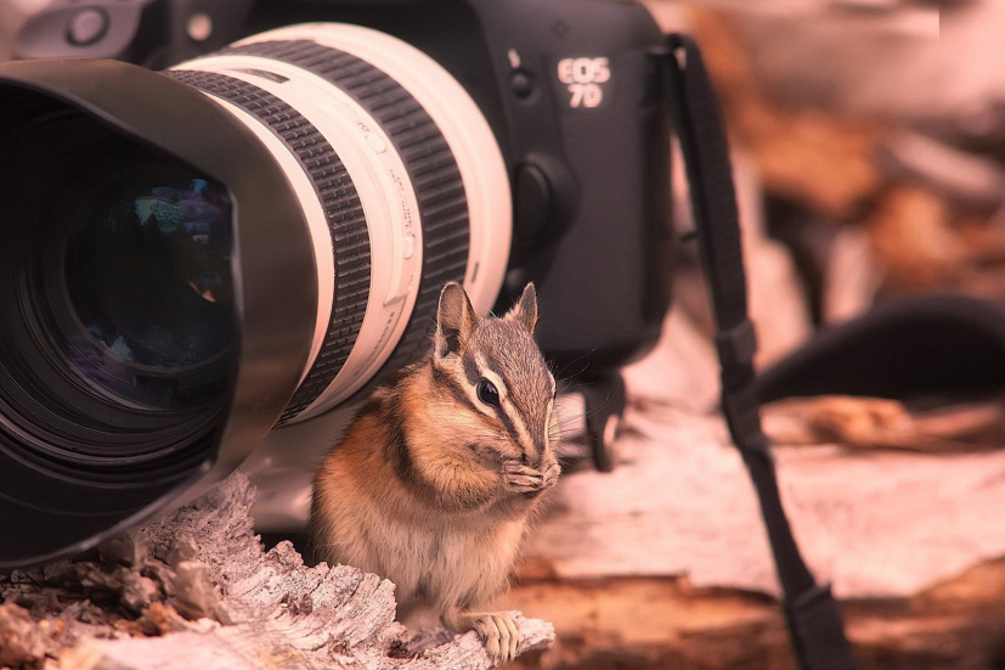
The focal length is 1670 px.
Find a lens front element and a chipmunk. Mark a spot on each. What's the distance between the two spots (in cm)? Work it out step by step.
Lens front element: pixel (83, 296), depth ≈ 35.9 cm
Chipmunk: pixel (447, 468), depth ≈ 37.1 cm
Gap in the image plane ≈ 8.7 cm
Depth gap = 37.1 − 35.9 = 1.2 cm
Distance = √(gap in the image plane² + depth gap²) = √(8.7² + 1.2²) = 8.8 cm
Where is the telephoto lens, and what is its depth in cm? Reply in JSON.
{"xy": [123, 277], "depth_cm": 35.8}
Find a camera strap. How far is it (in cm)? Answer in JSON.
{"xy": [743, 407], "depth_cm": 45.6}
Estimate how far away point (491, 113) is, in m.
0.437
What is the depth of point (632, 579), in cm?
45.0
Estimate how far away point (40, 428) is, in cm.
35.1
